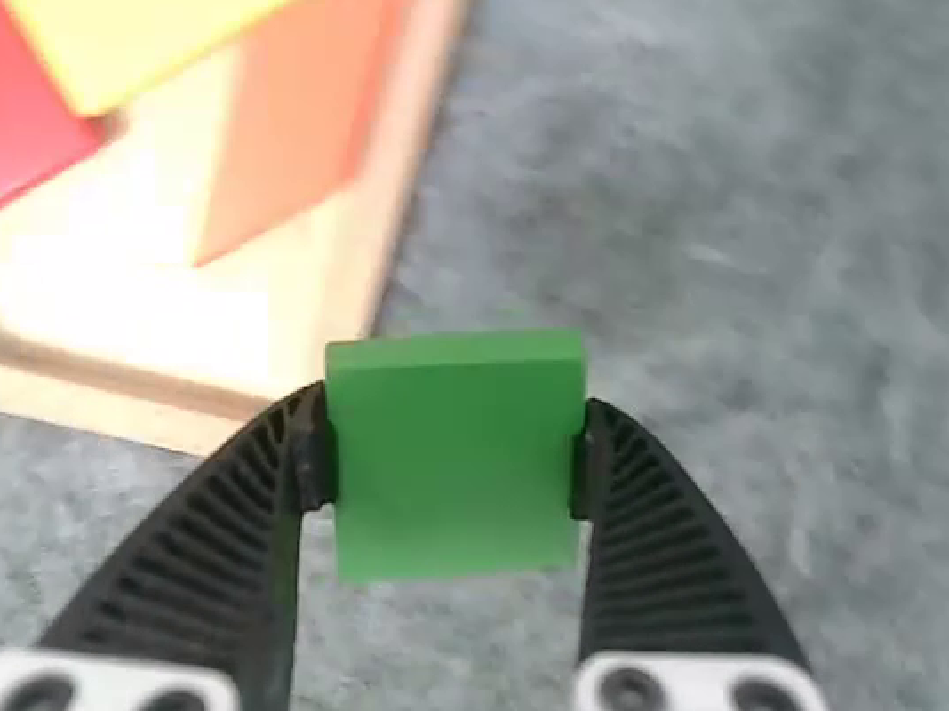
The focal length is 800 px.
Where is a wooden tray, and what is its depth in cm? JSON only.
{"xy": [228, 335], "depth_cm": 17.5}
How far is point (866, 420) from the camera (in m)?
0.18
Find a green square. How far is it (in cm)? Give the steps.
Position in the image: (457, 425)
Edges: (340, 463), (570, 448)
Size in pixels = sqrt((570 - 340)^2 + (463 - 448)^2) = 230 px
Actual size ≈ 3.6 cm
Distance from the camera = focal length * actual size / size in pixels = 800 * 3.6 / 230 = 12.5 cm
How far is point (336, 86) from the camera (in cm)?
15.7
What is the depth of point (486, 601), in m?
0.19
